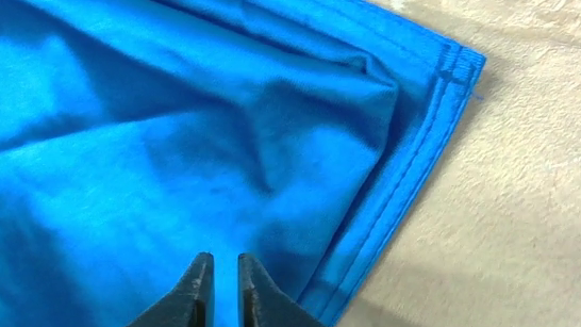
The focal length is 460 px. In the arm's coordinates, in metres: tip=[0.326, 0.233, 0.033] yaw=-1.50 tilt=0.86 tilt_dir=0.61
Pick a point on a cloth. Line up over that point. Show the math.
Cloth: pixel (160, 105)
Going straight down, the gripper lands at: (252, 248)
Error right in the image ≈ -0.037 m
Error up in the image ≈ 0.051 m
Image right, in the arm's axes = (cos(yaw), sin(yaw)) = (cos(-1.50), sin(-1.50)) = (0.071, -0.997)
Image up, in the arm's axes = (-sin(yaw), cos(yaw)) = (0.997, 0.071)
Move = error right × image right + error up × image up = -0.037 × (0.071, -0.997) + 0.051 × (0.997, 0.071) = (0.048, 0.041) m
Goal = tip + move = (0.326, 0.233) + (0.048, 0.041) = (0.374, 0.274) m
Length of the move = √(0.048² + 0.041²) = 0.063 m
Lined up to begin with (within 0.02 m)? 0.063 ≥ 0.02, so no
